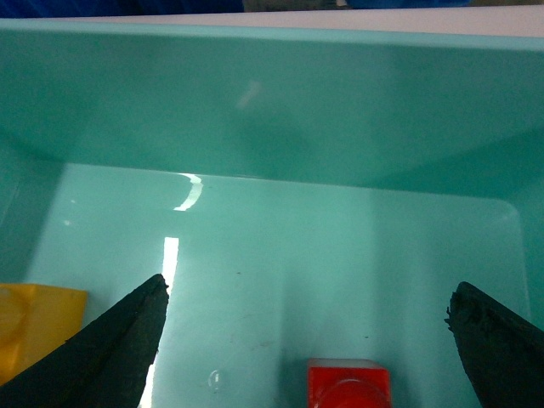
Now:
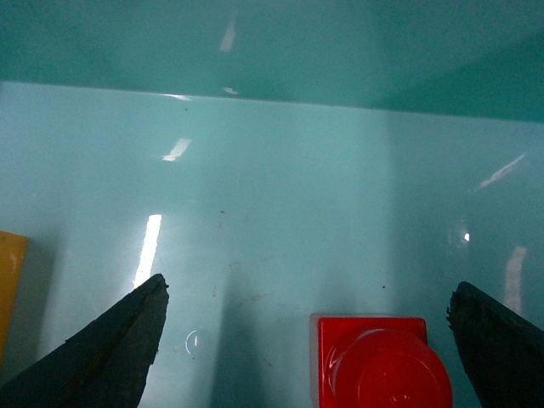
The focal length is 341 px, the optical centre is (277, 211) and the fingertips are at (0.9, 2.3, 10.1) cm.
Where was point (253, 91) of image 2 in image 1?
[265, 174]
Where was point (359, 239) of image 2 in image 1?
[348, 296]
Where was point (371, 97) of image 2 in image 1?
[365, 178]
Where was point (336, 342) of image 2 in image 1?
[320, 387]
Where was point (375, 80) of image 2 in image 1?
[371, 164]
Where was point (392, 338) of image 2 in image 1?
[359, 387]
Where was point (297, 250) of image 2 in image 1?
[297, 305]
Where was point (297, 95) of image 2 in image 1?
[300, 176]
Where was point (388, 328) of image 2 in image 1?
[358, 378]
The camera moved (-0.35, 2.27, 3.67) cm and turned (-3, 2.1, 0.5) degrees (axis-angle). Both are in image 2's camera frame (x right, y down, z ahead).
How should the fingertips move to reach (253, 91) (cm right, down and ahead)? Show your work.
Same point in image 1: (265, 174)
Lens distortion: small
Without the rotation = (265, 174) rotated by (3, -2.1, -0.5) degrees = (252, 156)
Disparity in y = 156 - 91 = 65 px
Pixels from centre = 156 - 211 = -55 px
Depth = (focal length * move down - pixels from centre * move ahead) / disparity = (341 * 2.27 - (-55) * 3.67) / 65 = (774.07 - (-201.85)) / 65 = 975.92 / 65 = 15.0 cm
Right of the camera = (x - centre x) * depth / focal length = (253 - 277) * 15.0 / 341 = -1.1 cm
Down from the camera = (y - centre y) * depth / focal length = (91 - 211) * 15.0 / 341 = -5.3 cm
Offset = (right, down, depth) - fingertips = (-1.1, -5.3, 15.0) - (0.9, 2.3, 10.1) = (-2.0, -7.6, 4.9) cm
If I closed now, would that point be between the fingertips? no
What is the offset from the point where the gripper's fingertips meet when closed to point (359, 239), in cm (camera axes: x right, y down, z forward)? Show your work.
Same point in image 1: (348, 296)
Lens distortion: small
Without the rotation = (348, 296) rotated by (3, -2.1, -0.5) degrees = (335, 276)
Disparity in y = 276 - 239 = 37 px
Pixels from centre = 276 - 211 = 65 px
Depth = (focal length * move down - pixels from centre * move ahead) / disparity = (341 * 2.27 - 65 * 3.67) / 37 = (774.07 - 238.55) / 37 = 535.52 / 37 = 14.5 cm
Right of the camera = (x - centre x) * depth / focal length = (359 - 277) * 14.5 / 341 = 3.5 cm
Down from the camera = (y - centre y) * depth / focal length = (239 - 211) * 14.5 / 341 = 1.2 cm
Offset = (right, down, depth) - fingertips = (3.5, 1.2, 14.5) - (0.9, 2.3, 10.1) = (2.6, -1.1, 4.4) cm
If I closed now, would that point be between the fingertips? no
